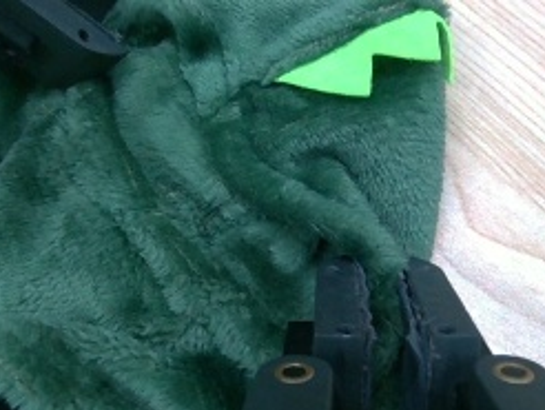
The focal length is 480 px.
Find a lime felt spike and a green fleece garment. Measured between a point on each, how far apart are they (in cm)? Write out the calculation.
Lime felt spike: pixel (413, 38), depth: about 10.4 cm
Green fleece garment: pixel (176, 180), depth: about 10.3 cm
Offset in the image plane: about 6.0 cm
Depth offset = 10.4 - 10.3 = 0.1 cm
Total distance = sqrt(offset in the image plane^2 + depth offset^2) = sqrt(6.0^2 + 0.1^2) = 6.0 cm
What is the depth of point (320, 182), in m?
0.099
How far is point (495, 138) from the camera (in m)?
0.125
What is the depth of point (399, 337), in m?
0.089
